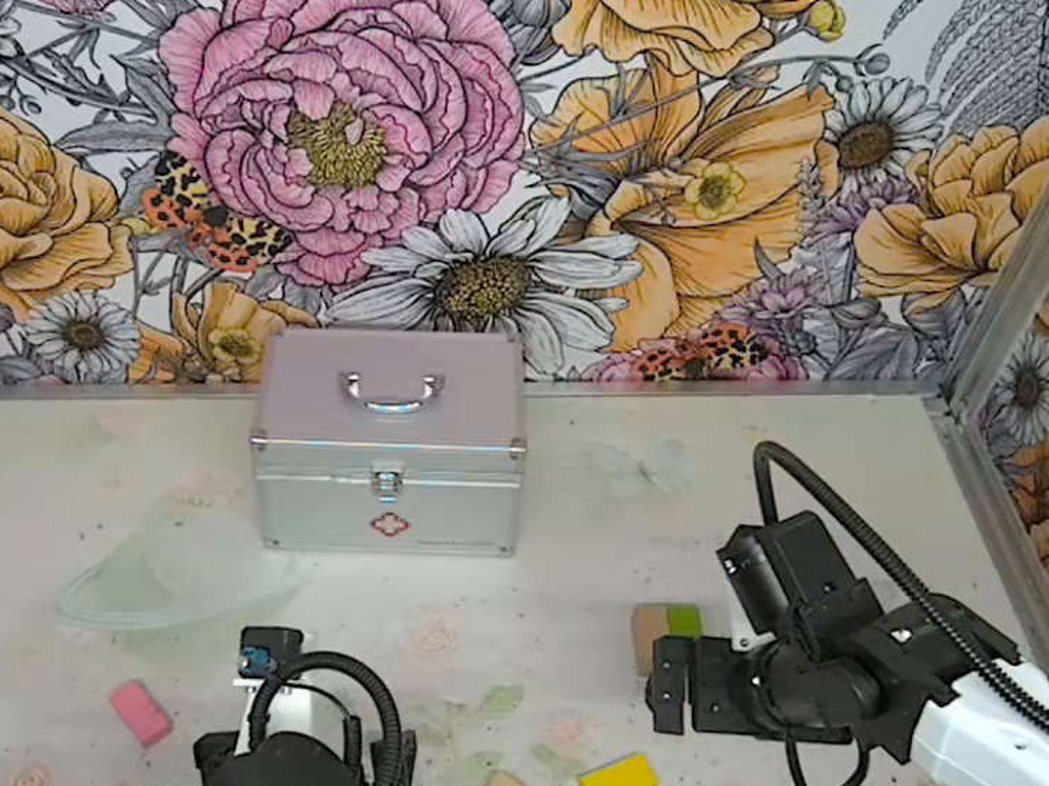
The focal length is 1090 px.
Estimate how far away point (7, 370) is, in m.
1.26
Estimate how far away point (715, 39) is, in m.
0.97
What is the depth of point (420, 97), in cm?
100.5
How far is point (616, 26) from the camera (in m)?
0.96
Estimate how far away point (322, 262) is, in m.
1.14
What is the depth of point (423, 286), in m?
1.16
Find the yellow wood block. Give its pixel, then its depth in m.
(628, 782), 0.936 m
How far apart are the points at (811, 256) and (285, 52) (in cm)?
57.9
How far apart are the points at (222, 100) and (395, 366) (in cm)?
29.1
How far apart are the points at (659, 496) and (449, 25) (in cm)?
52.0
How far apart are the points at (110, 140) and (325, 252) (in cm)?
23.8
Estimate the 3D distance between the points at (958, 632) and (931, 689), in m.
0.05
